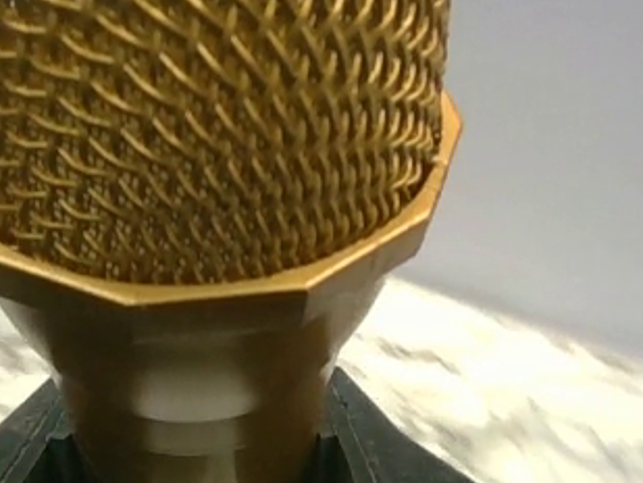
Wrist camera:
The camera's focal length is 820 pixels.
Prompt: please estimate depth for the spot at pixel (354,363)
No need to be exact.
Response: The camera is 70 cm from the spot at pixel (354,363).

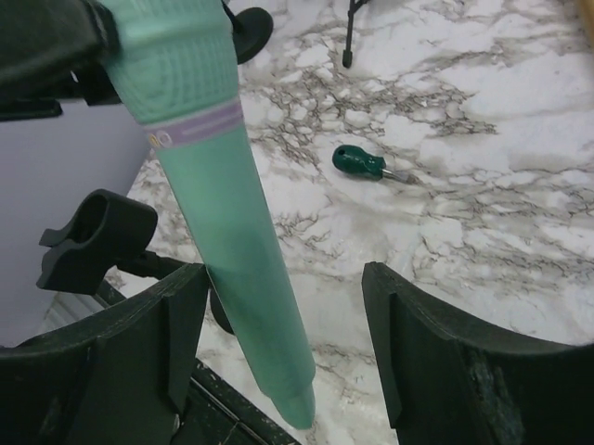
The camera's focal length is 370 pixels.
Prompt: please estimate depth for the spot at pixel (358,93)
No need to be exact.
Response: The camera is 48 cm from the spot at pixel (358,93).

